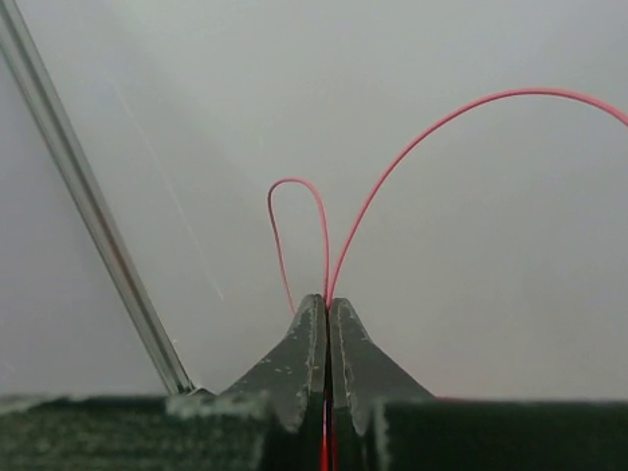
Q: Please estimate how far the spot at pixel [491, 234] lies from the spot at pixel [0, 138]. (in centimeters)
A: about 58.3 cm
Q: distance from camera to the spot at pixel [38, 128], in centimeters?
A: about 64.9 cm
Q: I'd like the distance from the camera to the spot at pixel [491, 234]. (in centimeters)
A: about 30.0 cm
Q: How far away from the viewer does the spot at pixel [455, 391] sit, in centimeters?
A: about 39.3 cm
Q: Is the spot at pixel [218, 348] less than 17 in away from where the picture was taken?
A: no
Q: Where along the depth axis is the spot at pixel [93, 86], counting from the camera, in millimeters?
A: about 559 mm
